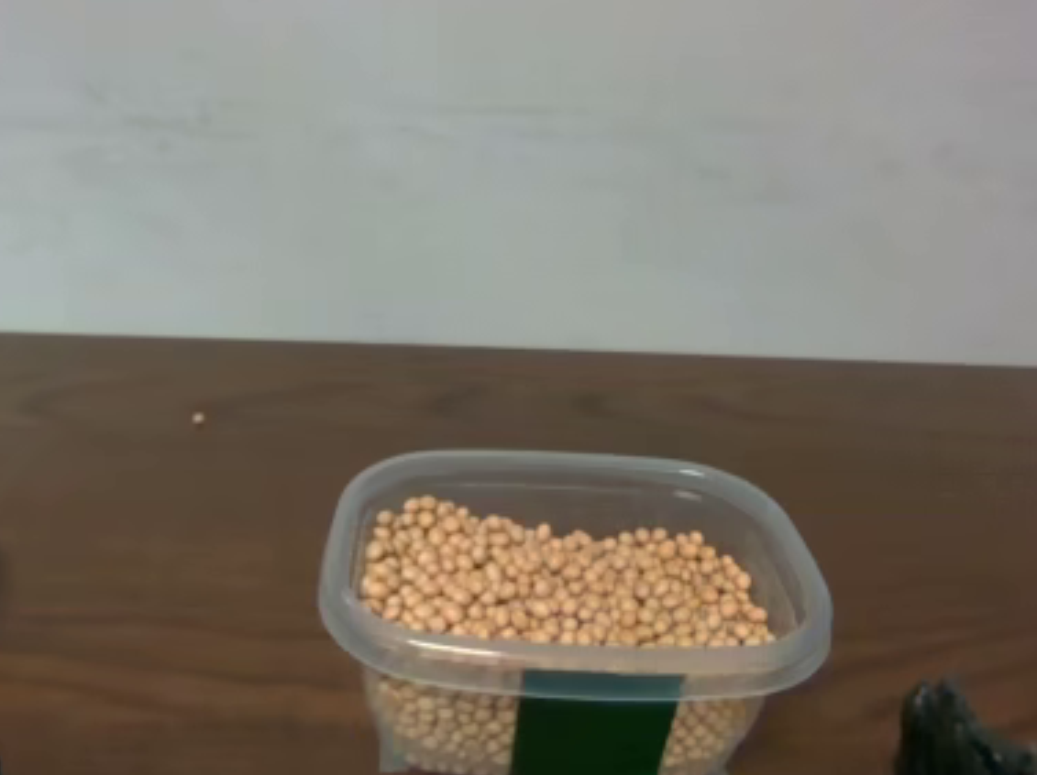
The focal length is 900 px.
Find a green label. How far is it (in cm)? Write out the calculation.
Position in the image: (587, 751)
Edges: (519, 722), (663, 743)
Apparent size = √((663 - 519)² + (743 - 722)²) = 146 px
Actual size ≈ 4.5 cm
Distance = focal length · actual size / apparent size = 900 · 4.5 / 146 = 27.7 cm
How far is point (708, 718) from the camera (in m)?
0.27
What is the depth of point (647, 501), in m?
0.34
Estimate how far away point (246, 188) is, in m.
0.57
